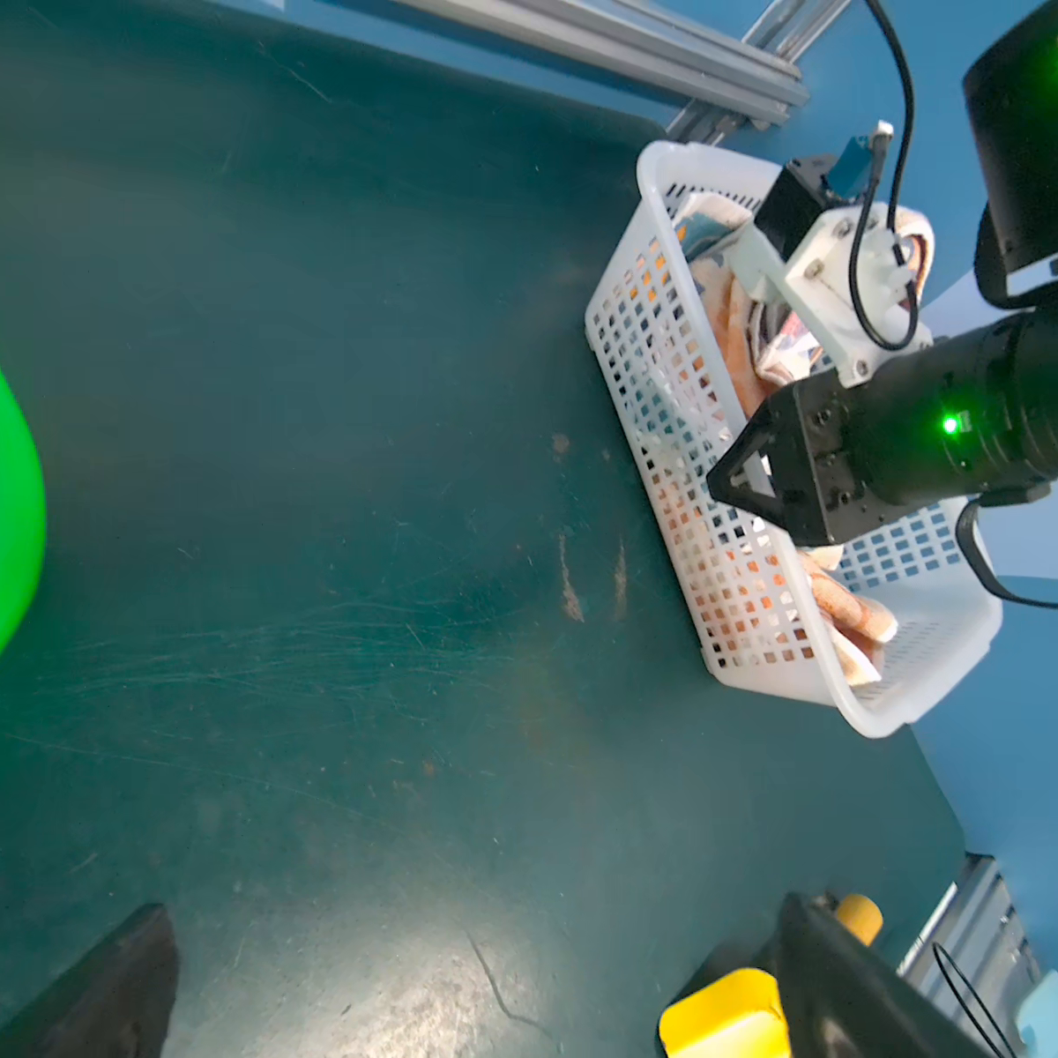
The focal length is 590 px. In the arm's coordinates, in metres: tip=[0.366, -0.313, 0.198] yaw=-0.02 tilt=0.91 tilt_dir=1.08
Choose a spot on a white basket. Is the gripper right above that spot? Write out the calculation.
White basket: at (871, 724)
Where the gripper would land: (242, 824)
Error right in the image ≈ 0.303 m
Error up in the image ≈ 0.039 m
Image right, in the arm's axes = (cos(yaw), sin(yaw)) = (cos(-0.02), sin(-0.02)) = (1.000, -0.020)
Image up, in the arm's axes = (-sin(yaw), cos(yaw)) = (0.020, 1.000)
Move = error right * image right + error up * image up = 0.303 * (1.000, -0.020) + 0.039 * (0.020, 1.000) = (0.304, 0.033) m
Target = tip + move = (0.366, -0.313) + (0.304, 0.033) = (0.670, -0.280) m
Distance to move = sqrt(0.304^2 + 0.033^2) = 0.306 m
Lined up (within 0.02 m)? 0.306 >= 0.02, so no
